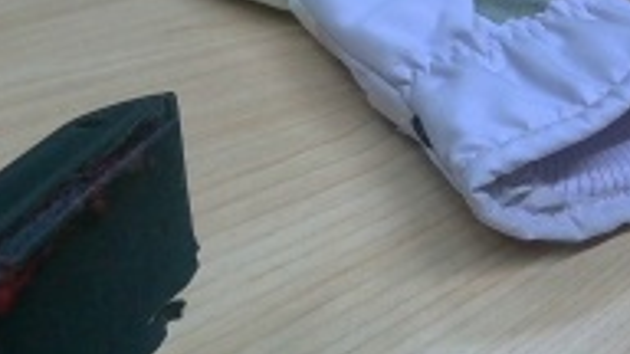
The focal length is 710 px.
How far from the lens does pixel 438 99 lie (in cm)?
18.1

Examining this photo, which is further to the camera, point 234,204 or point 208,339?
point 234,204

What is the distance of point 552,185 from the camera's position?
6.74 inches

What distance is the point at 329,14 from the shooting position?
229mm

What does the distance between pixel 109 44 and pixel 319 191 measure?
122 millimetres

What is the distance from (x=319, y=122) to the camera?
22.9 cm

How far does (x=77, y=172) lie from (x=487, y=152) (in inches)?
4.07

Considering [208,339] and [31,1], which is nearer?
[208,339]

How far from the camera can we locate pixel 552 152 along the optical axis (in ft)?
0.522

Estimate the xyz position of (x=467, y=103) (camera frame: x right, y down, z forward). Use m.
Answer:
(0.038, -0.018, 0.174)

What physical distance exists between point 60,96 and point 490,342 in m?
0.168

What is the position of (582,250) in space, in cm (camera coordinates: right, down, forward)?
(6.8, 1.9, 17.4)

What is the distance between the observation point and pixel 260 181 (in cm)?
20.9

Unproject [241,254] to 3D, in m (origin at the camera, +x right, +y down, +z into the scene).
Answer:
(-0.017, 0.019, 0.187)

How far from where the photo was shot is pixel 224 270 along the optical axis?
183 millimetres

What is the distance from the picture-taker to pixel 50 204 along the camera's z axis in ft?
0.241

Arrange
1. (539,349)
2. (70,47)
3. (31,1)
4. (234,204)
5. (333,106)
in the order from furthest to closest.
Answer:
(31,1), (70,47), (333,106), (234,204), (539,349)

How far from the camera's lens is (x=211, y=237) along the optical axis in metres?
0.194

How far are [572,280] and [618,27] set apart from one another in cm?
7.2

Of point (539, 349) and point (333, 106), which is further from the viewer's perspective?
point (333, 106)

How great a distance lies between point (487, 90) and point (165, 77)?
0.412ft

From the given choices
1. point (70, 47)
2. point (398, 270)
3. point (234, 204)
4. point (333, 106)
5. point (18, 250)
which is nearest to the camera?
point (18, 250)

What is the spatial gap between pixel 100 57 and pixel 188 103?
5.0 centimetres
